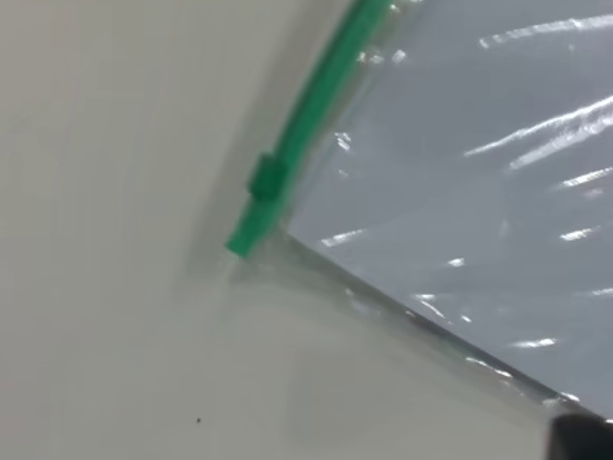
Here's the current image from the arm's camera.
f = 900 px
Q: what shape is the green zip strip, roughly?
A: long, narrow, slightly curved strip
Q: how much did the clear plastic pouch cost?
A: can't tell from the photo
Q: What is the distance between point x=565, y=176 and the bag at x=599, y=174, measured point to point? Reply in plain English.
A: I get 1.0 cm.
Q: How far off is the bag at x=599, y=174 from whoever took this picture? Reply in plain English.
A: Around 26.4 cm.
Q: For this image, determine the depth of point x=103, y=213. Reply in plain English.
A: Close to 27.6 cm.
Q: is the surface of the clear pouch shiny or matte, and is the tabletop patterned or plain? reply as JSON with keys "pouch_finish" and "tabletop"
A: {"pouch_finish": "shiny", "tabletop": "plain"}
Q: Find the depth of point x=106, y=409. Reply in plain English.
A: 24.9 cm or so.
